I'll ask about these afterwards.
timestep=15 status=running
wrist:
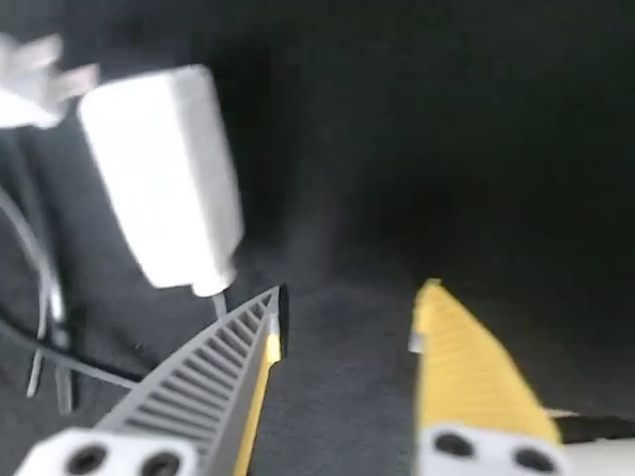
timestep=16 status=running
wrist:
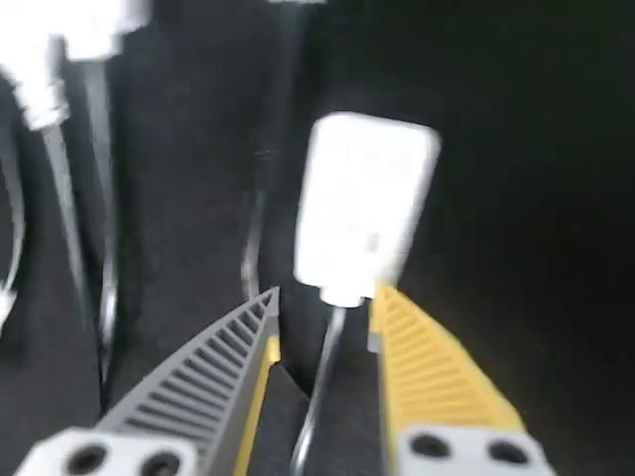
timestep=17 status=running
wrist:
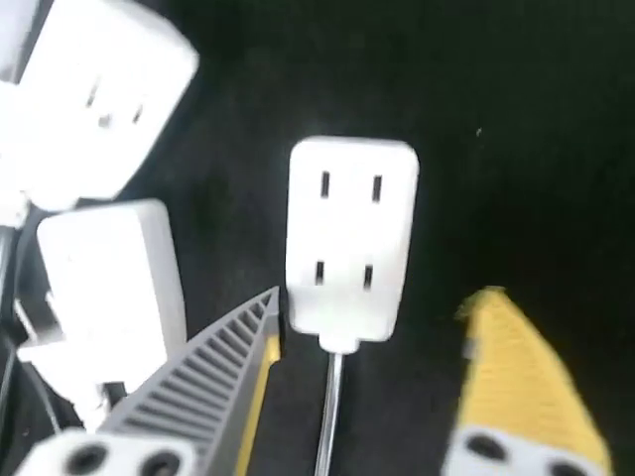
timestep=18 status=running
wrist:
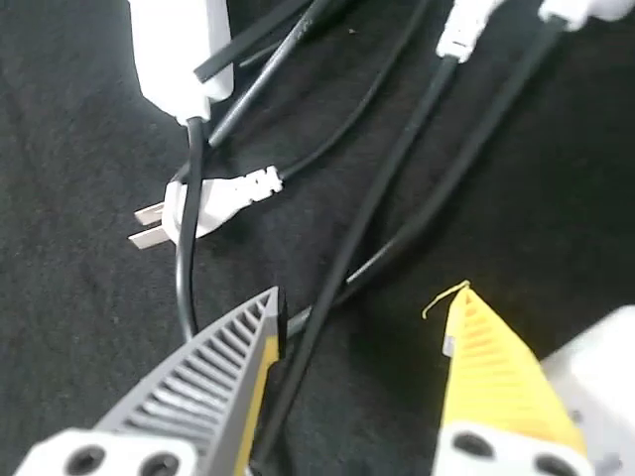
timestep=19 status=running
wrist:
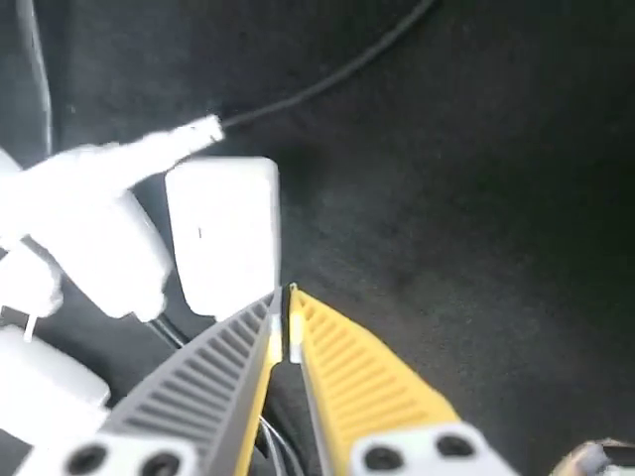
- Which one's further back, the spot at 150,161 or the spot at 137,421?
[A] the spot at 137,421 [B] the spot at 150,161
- B
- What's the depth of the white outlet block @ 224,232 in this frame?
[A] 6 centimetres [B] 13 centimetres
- B
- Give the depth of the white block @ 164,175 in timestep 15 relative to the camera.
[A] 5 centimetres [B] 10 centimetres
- B
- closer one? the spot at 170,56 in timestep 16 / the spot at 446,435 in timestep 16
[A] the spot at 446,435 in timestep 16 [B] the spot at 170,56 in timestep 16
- A
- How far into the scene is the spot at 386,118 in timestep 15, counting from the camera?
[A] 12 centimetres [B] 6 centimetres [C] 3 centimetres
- A
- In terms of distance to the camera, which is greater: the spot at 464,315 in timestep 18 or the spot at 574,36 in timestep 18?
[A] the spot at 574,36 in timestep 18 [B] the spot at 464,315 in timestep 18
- A
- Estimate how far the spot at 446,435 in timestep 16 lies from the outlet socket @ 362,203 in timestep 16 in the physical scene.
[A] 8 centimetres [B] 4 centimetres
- A
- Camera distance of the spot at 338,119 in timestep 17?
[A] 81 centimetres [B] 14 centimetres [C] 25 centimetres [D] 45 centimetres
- B
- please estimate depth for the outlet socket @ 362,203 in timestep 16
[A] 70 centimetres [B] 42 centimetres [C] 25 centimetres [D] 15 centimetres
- D
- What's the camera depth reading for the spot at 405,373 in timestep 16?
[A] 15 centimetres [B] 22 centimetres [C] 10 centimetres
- C
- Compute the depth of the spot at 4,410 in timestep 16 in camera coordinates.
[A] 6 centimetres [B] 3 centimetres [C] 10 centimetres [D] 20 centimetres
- D
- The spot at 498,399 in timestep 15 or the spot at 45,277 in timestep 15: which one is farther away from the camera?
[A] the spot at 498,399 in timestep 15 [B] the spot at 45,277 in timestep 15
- B
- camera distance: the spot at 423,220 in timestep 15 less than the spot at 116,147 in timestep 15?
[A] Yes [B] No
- B
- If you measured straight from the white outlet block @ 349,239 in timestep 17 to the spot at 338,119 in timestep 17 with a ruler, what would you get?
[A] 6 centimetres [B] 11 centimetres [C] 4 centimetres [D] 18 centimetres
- C
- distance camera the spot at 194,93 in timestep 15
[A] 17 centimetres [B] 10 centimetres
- B
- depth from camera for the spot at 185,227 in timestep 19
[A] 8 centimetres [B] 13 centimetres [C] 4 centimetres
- B
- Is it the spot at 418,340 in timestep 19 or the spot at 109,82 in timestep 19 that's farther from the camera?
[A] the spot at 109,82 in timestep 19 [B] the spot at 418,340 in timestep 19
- B
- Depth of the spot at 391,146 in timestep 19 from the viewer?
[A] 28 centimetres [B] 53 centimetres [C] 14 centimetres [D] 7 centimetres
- C
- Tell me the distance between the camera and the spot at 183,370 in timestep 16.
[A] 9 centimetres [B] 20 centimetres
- A
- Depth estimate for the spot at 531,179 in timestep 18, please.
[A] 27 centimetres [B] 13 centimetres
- B
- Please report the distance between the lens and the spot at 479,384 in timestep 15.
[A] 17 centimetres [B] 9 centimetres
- B
